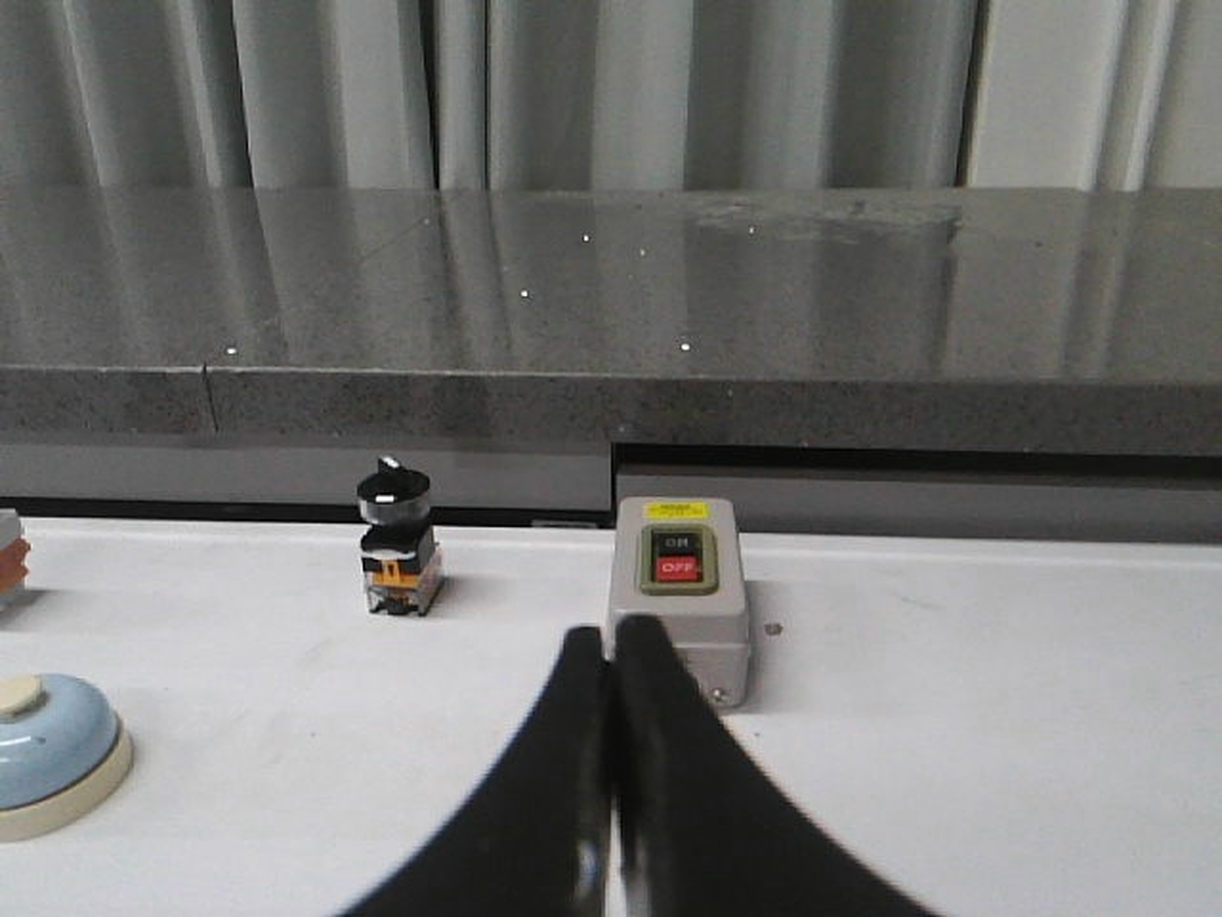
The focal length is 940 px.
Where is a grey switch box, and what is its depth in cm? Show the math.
Pixel: (676, 568)
Edge pixels: (610, 596), (745, 604)
Size in the image = √((745 - 610)² + (604 - 596)²) = 135 px
Actual size ≈ 5.6 cm
Depth = focal length × actual size / size in the image = 940 × 5.6 / 135 = 39.0 cm
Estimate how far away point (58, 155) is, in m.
1.16
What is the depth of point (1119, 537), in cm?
52.7
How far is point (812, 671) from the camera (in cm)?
42.5
